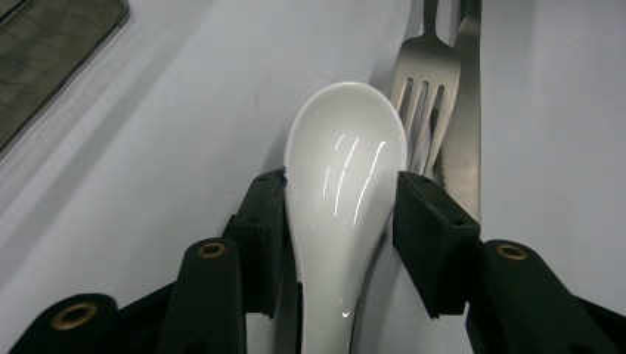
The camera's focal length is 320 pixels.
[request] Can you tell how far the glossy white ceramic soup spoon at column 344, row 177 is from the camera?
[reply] 3.8 inches
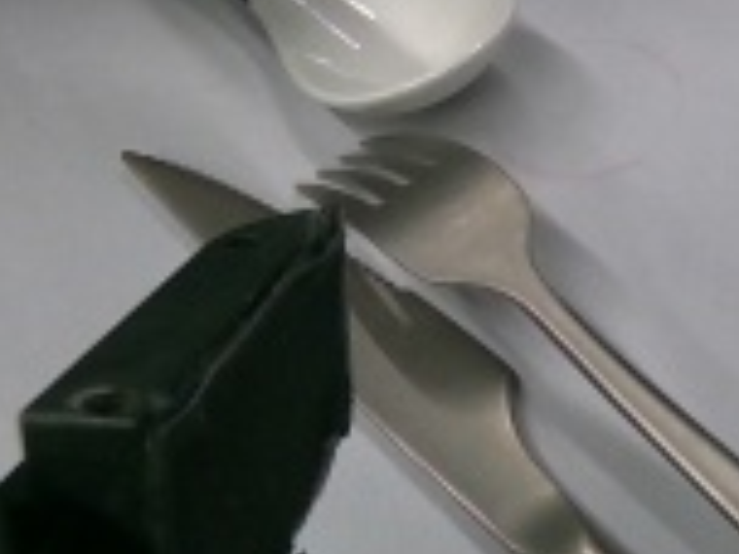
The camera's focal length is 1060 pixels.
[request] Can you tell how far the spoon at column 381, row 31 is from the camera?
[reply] 8.7 inches
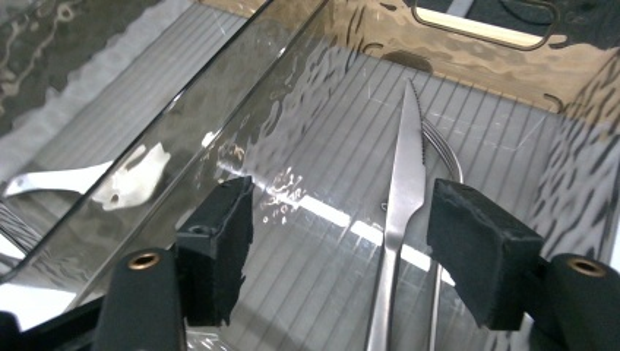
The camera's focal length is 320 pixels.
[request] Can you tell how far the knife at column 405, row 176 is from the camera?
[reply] 8.0 inches
